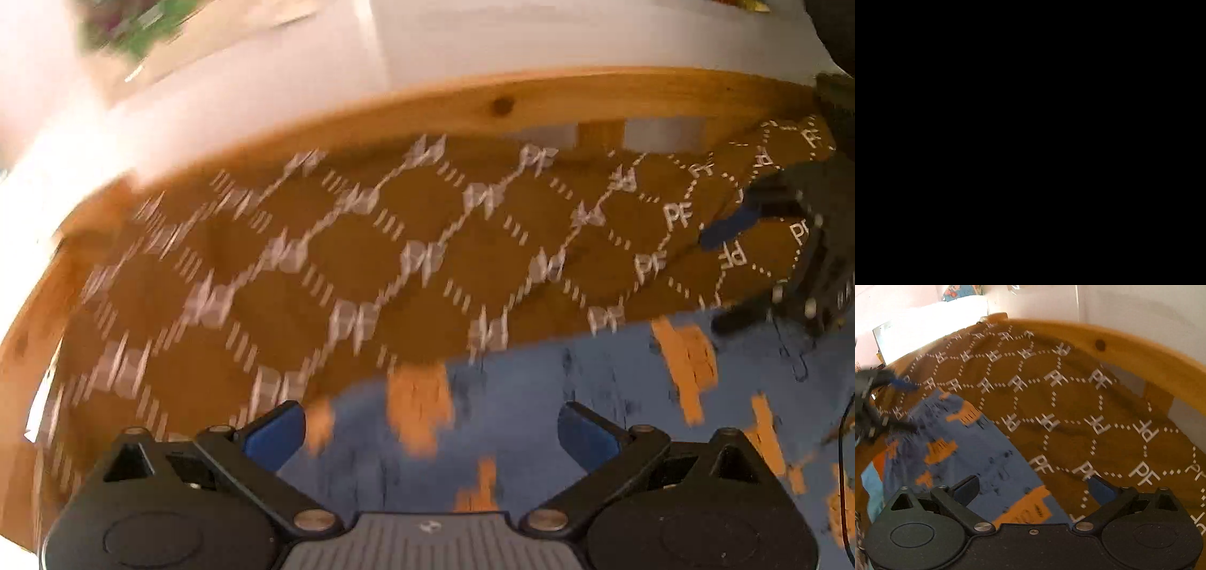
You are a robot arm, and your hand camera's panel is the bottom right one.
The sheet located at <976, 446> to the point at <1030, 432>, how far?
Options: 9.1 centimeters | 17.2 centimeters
9.1 centimeters
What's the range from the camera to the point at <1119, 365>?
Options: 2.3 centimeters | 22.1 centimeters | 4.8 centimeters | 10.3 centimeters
22.1 centimeters
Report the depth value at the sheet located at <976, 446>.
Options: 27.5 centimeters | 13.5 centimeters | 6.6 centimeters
27.5 centimeters
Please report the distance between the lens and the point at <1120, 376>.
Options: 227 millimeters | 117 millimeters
227 millimeters
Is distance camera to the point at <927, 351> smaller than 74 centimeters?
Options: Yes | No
Yes
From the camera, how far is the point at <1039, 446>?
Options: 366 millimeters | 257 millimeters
257 millimeters
